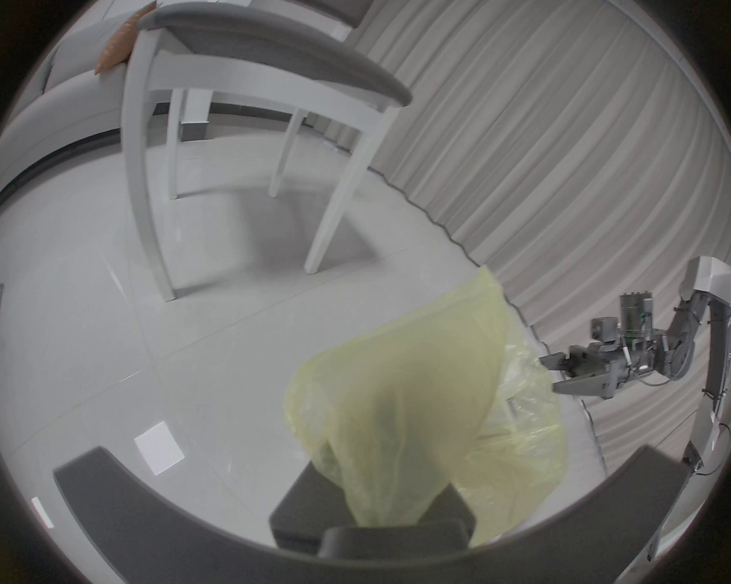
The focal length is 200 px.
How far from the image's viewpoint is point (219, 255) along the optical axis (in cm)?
40.3

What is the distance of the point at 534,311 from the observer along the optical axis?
1.068 m

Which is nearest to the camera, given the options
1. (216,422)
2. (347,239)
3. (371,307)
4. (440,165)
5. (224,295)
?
(216,422)

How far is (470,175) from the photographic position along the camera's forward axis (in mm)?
1049

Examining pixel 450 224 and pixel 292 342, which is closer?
pixel 292 342

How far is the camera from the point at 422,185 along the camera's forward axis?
124.4 cm

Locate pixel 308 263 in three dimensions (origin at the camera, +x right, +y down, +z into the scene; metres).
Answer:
(-0.143, -0.073, 0.489)

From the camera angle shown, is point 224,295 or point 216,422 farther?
point 224,295

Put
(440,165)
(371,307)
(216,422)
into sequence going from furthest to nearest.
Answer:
(440,165) → (371,307) → (216,422)

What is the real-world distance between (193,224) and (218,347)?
14.03 inches

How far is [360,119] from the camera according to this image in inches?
9.31

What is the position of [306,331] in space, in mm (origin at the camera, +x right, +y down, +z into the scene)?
(-125, 84, 409)

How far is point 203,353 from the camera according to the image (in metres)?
0.279

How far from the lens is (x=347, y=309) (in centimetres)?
49.9

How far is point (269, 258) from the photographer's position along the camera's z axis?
0.475 meters

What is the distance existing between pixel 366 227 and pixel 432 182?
0.778 m

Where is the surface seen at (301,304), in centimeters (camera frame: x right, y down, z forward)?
(-14.7, 3.0, 44.3)

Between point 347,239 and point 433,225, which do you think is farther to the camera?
point 433,225

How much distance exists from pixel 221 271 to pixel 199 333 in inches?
6.04

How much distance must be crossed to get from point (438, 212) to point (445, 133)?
21.98 inches

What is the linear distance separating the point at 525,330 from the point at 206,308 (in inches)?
63.65

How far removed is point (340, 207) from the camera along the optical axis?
14.75 inches

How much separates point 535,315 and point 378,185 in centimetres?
138.4
